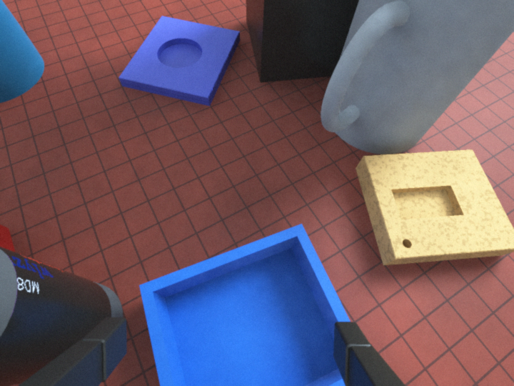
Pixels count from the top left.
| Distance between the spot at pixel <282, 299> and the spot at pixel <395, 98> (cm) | 13.0 centimeters |
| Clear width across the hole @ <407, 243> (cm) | 0.5 centimeters |
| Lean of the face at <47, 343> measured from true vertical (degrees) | 0 deg |
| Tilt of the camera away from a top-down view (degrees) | 27 deg |
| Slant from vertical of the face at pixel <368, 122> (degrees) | 0 deg |
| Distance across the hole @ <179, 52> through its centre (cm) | 3.7 centimeters |
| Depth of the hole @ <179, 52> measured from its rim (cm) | 0.5 centimeters |
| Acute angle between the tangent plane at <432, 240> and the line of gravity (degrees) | 90 deg |
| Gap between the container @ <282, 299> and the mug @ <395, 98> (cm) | 6.0 centimeters |
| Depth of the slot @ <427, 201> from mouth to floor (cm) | 0.6 centimeters |
